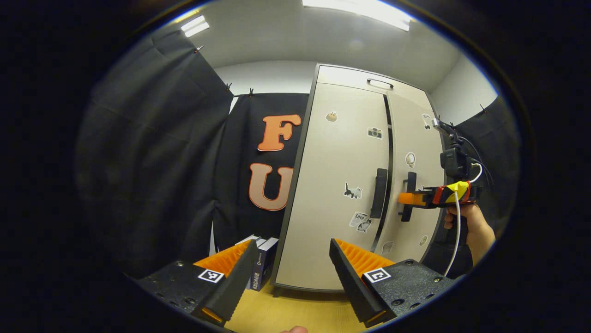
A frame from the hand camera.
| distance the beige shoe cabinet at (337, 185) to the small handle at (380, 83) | 0.500 meters |
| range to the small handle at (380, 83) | 0.430 meters |
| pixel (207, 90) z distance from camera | 0.758 meters |
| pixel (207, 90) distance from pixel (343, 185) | 1.066 meters |
